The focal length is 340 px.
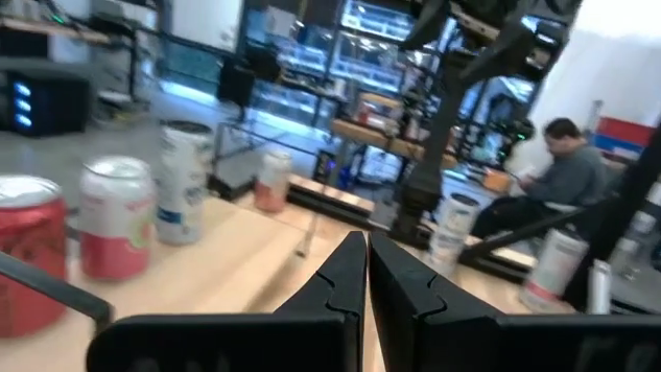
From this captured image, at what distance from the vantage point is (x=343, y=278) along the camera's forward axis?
0.072 meters

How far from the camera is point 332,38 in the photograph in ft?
14.044

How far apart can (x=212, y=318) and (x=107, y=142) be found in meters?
3.669

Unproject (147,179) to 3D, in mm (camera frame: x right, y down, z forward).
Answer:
(-191, -7, 354)

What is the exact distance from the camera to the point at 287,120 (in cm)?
461.9

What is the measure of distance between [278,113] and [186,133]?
14.291 ft

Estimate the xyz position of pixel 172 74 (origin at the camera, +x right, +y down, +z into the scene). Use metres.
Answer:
(-2.318, -1.635, 4.977)

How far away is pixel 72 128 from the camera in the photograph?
3.013 meters

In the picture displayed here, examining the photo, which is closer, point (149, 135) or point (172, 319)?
point (172, 319)

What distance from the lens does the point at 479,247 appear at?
0.717m

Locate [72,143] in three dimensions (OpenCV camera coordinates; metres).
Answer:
(-2.167, -0.355, 2.837)

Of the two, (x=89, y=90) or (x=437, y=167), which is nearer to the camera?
(x=437, y=167)

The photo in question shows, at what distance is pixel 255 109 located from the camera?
469.1cm

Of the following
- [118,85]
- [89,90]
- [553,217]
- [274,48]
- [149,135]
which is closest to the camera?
[553,217]

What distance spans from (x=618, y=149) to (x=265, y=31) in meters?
4.257

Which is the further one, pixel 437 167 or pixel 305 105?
pixel 305 105

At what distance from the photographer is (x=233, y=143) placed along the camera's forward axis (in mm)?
3922

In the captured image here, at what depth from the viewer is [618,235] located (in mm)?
630

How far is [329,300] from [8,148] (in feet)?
10.860

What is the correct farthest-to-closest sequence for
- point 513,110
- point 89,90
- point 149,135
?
1. point 149,135
2. point 89,90
3. point 513,110

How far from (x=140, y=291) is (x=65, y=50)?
12.450ft

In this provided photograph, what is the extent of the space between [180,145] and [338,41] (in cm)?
427.8

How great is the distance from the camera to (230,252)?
472 millimetres
